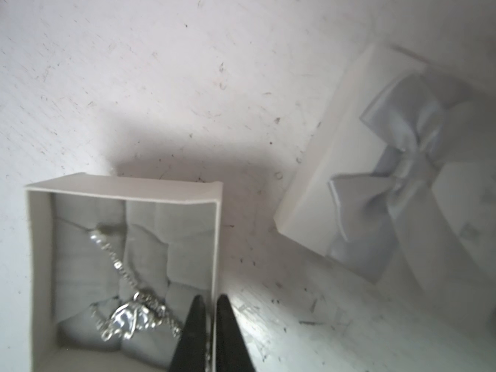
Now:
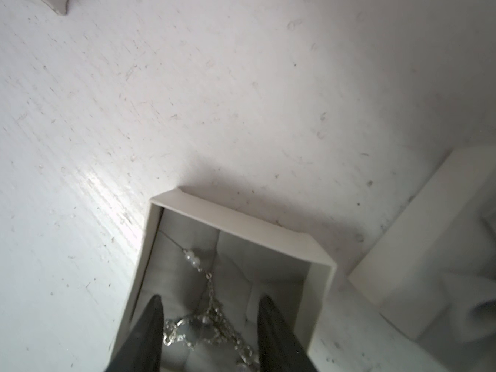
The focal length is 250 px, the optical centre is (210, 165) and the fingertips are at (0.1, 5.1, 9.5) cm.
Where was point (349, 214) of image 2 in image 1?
[264, 155]
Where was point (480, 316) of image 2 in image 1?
[369, 213]
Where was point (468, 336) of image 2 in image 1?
[359, 235]
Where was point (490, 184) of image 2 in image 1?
[366, 85]
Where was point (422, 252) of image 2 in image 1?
[318, 170]
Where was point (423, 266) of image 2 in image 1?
[319, 183]
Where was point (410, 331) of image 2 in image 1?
[320, 248]
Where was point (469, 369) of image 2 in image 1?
[383, 271]
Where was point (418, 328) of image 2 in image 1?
[326, 243]
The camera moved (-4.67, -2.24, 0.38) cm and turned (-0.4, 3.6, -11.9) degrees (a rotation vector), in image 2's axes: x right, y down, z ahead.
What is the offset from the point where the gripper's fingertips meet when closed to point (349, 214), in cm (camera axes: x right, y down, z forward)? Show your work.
Same point in image 1: (264, 155)
Lens distortion: small
Corrected for the turn = (264, 155) rotated by (0.4, -3.6, 11.9) degrees = (249, 163)
Shift in x = 249 - 349 = -100 px
Pixels from centre = 249 - 210 = 39 px
Depth = (focal length * move right - pixels from centre * move ahead) / shift = (250 * (-4.67) - 39 * 0.38) / (-100) = (-1167.5 - 14.82) / (-100) = -1182.32 / (-100) = 11.8 cm
Right of the camera = (x - centre x) * depth / focal length = (349 - 210) * 11.8 / 250 = 6.6 cm
Down from the camera = (y - centre y) * depth / focal length = (214 - 165) * 11.8 / 250 = 2.3 cm
From the fingertips = (right, down, depth) - fingertips = (6.6, 2.3, 11.8) - (0.1, 5.1, 9.5) = (6.5, -2.8, 2.3) cm
Would closing now pinch that exact spot? no
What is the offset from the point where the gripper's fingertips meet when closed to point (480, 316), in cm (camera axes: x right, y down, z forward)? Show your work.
Same point in image 1: (369, 213)
Lens distortion: small
Corrected for the turn = (369, 213) rotated by (0.4, -3.6, 11.9) degrees = (335, 239)
Shift in x = 335 - 480 = -145 px
Pixels from centre = 335 - 210 = 125 px
Depth = (focal length * move right - pixels from centre * move ahead) / shift = (250 * (-4.67) - 125 * 0.38) / (-145) = (-1167.5 - 47.5) / (-145) = -1215 / (-145) = 8.4 cm
Right of the camera ~ 9.1 cm
Down from the camera ~ 4.7 cm
From the fingertips = (right, down, depth) - fingertips = (9.1, 4.7, 8.4) - (0.1, 5.1, 9.5) = (9.0, -0.4, -1.1) cm
Would closing now pinch that exact spot? no
